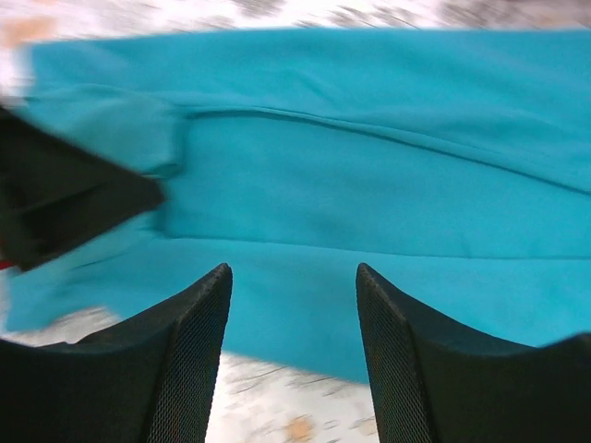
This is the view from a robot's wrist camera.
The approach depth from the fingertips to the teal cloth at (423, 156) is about 12 cm.
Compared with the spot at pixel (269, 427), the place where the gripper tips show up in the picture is higher.
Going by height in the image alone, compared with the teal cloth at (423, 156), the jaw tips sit lower.
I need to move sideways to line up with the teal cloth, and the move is 9 cm right.
